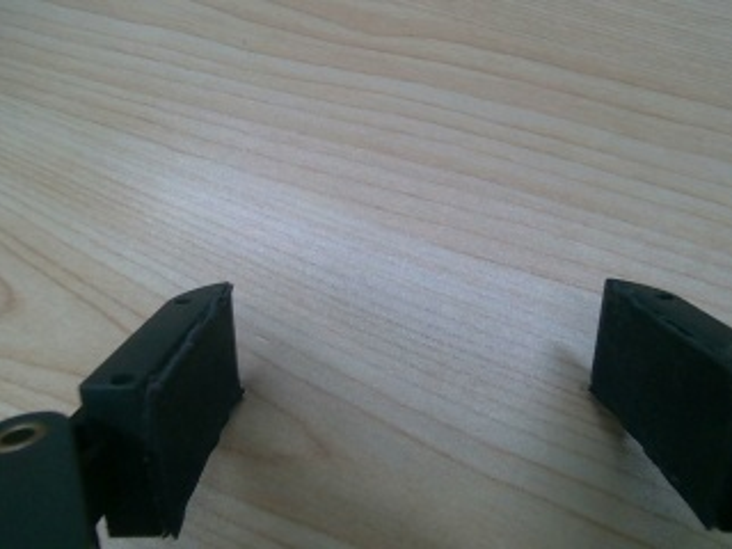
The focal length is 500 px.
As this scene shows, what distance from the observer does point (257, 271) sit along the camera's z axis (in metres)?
0.116

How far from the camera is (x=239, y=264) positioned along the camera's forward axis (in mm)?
117

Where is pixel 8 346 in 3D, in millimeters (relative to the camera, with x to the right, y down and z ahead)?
(-78, 16, 108)

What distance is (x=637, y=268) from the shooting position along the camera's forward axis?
0.115 m

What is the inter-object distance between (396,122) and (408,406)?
8.0 centimetres

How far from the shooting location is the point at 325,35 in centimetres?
16.0

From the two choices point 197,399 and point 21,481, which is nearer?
point 21,481

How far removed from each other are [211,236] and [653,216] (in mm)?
109

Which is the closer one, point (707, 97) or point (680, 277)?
point (680, 277)

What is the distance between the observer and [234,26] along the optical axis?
0.534 feet

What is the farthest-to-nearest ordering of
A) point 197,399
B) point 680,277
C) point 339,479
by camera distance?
point 680,277
point 339,479
point 197,399

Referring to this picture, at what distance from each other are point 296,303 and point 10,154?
0.093 meters

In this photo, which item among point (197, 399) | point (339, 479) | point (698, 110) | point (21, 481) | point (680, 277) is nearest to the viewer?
point (21, 481)

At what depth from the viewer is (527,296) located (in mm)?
112

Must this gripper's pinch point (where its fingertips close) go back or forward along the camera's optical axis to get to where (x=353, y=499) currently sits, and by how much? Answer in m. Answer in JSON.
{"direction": "back", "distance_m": 0.020}

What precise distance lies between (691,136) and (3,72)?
0.204m

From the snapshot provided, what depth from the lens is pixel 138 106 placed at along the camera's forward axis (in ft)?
0.473

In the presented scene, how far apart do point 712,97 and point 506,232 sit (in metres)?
0.082

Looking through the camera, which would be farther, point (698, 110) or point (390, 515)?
point (698, 110)

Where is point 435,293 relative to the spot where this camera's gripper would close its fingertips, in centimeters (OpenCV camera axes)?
(0.6, -0.4, 0.1)

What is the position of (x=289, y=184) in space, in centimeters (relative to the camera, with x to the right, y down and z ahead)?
(-2.0, -2.3, 12.9)

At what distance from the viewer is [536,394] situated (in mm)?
101

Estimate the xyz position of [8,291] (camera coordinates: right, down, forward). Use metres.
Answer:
(-0.083, 0.004, 0.114)

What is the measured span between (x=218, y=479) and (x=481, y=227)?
0.081 m

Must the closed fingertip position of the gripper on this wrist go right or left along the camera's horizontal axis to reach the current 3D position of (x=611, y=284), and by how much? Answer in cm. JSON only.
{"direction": "right", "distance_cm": 3.3}

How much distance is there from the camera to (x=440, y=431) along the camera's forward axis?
9.8cm

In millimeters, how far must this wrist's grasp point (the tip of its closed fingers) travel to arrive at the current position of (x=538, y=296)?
29
